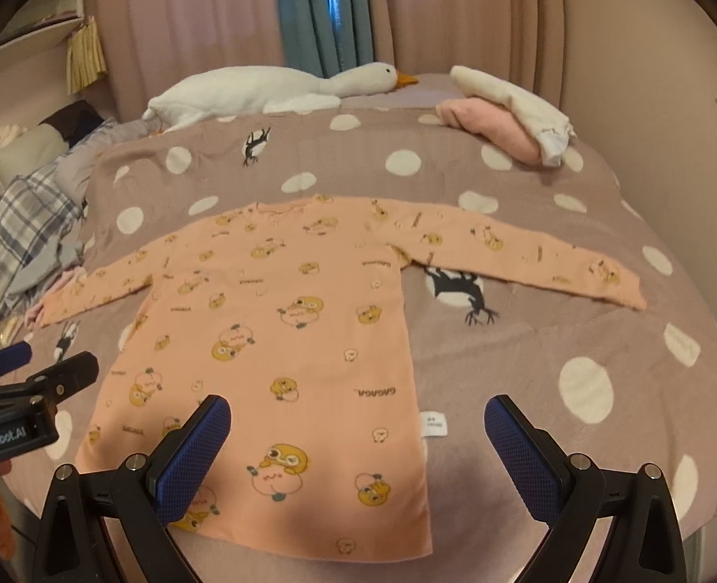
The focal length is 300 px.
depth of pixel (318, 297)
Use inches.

about 13.1 inches

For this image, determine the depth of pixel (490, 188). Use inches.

about 18.8 inches

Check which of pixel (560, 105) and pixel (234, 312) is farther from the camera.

pixel (560, 105)

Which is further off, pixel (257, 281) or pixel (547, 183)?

pixel (547, 183)

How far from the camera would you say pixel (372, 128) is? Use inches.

about 23.0 inches

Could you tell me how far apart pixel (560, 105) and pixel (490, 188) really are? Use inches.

about 48.2 inches

